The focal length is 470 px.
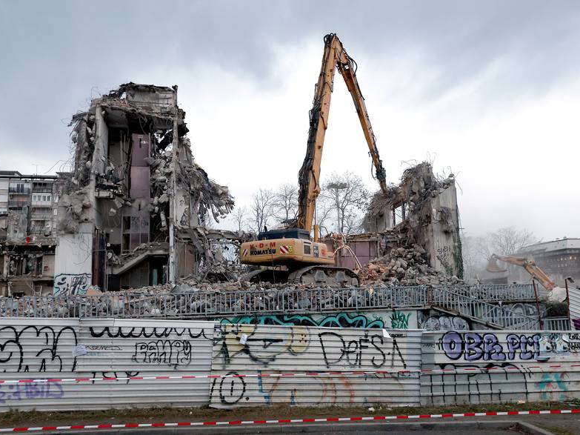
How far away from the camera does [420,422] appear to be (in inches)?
312

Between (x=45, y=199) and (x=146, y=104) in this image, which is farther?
(x=45, y=199)

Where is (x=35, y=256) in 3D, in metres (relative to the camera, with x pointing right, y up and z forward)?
(-20.20, -3.11, 37.46)

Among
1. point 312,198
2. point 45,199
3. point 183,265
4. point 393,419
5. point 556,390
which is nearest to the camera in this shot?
point 393,419

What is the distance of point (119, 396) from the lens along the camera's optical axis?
8.63 metres

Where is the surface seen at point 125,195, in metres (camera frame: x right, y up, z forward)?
(-9.98, 1.35, 28.65)

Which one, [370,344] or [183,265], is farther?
[183,265]

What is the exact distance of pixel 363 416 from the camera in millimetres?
8263

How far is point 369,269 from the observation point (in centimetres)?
2535

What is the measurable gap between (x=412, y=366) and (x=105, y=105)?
24.5m

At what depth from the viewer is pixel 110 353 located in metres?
8.88

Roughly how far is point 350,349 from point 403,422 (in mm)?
1749

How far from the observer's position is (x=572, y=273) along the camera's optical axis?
2079 inches

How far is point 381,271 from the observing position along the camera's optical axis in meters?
24.9

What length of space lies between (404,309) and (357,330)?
7.10 m

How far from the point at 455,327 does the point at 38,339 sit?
1279cm

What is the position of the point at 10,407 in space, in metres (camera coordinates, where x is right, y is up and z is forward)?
(-4.89, -3.32, 8.27)

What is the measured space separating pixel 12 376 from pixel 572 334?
11.0 metres

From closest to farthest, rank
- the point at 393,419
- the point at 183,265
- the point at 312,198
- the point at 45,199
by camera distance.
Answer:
1. the point at 393,419
2. the point at 312,198
3. the point at 183,265
4. the point at 45,199

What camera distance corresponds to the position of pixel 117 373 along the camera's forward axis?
879 cm

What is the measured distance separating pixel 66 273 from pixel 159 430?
20.4m

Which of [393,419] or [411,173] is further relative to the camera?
[411,173]

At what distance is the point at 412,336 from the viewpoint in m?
9.38
